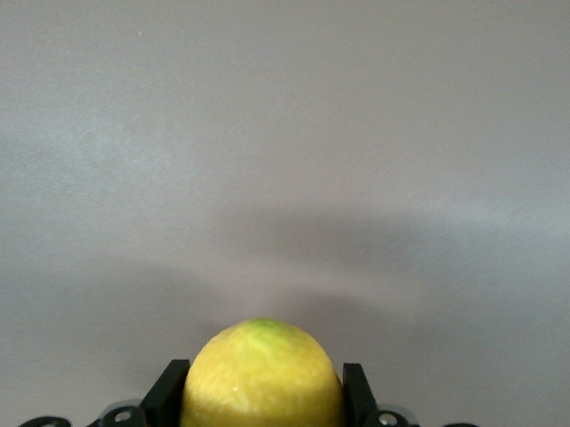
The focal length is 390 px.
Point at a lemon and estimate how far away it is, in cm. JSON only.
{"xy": [263, 410], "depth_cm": 11.7}
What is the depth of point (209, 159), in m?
0.226
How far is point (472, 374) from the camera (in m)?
0.255
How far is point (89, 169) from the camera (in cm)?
22.1
